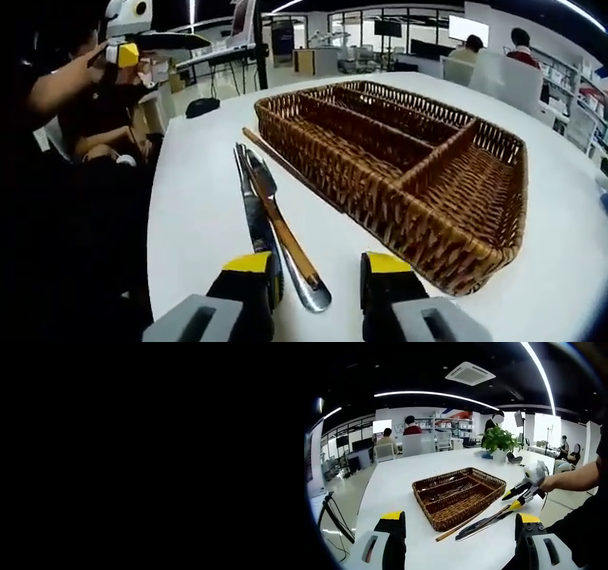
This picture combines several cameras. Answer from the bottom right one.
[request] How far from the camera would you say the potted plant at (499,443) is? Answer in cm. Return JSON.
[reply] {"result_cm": 78.9}
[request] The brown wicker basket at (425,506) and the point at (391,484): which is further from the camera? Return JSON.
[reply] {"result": "point at (391,484)"}
